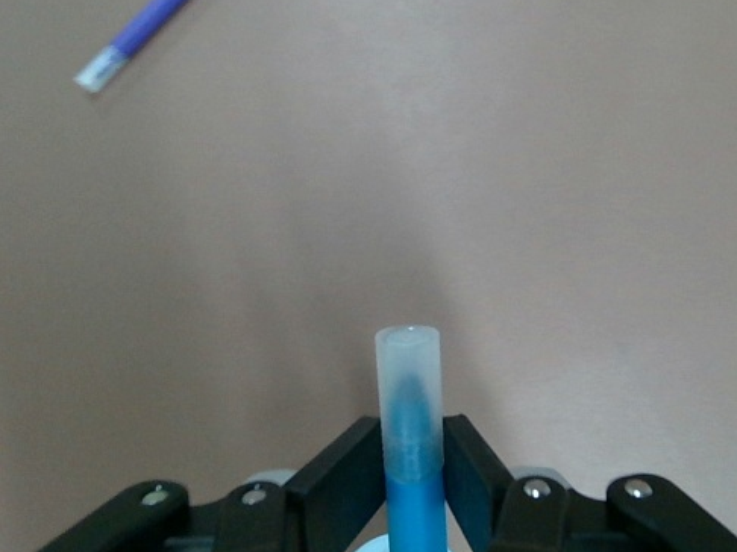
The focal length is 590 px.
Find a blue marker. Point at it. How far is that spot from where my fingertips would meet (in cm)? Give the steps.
Where the fingertips would meet: at (413, 440), depth: about 16.4 cm
Blue marker: at (414, 467), depth: about 13.7 cm
Ahead = object depth - fingertip depth = 13.7 - 16.4 = -2.7 cm
Right of the fingertips: about 0.2 cm
Down from the fingertips: about -0.3 cm
Total distance = sqrt(ahead^2 + right^2 + down^2) = sqrt((-2.7)^2 + 0.2^2 + (-0.3)^2) = 2.7 cm
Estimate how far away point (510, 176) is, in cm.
38.7
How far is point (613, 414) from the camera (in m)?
0.34
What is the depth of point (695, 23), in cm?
41.2
